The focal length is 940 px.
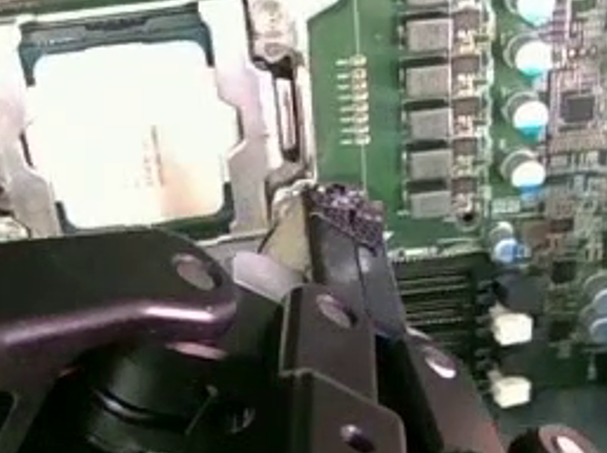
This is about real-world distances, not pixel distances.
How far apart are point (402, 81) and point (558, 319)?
0.270ft

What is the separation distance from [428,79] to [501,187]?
0.038 meters

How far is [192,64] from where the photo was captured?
0.687ft

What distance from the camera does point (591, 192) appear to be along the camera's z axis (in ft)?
0.786

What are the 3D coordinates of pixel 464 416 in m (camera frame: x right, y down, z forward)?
(0.020, 0.024, 0.117)

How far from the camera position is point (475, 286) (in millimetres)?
243

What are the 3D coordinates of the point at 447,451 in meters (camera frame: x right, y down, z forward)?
(0.016, 0.026, 0.106)

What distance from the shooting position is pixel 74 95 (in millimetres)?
210

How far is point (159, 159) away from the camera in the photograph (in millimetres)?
219

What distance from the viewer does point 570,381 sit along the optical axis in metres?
0.266

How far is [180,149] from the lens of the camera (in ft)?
0.715

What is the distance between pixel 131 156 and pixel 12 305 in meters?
0.129

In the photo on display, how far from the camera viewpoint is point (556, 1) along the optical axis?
0.217 m

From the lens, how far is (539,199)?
0.239m

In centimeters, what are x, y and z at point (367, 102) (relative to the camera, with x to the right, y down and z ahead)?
(1.5, -2.9, 22.4)

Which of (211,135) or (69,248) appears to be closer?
(69,248)

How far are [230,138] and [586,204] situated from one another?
0.302 ft

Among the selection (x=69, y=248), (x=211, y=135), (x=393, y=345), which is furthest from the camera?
(x=211, y=135)

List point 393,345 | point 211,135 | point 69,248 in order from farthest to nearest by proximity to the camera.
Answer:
point 211,135 → point 393,345 → point 69,248

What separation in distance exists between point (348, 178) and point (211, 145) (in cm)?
3.6

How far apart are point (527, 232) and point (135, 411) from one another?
154 millimetres
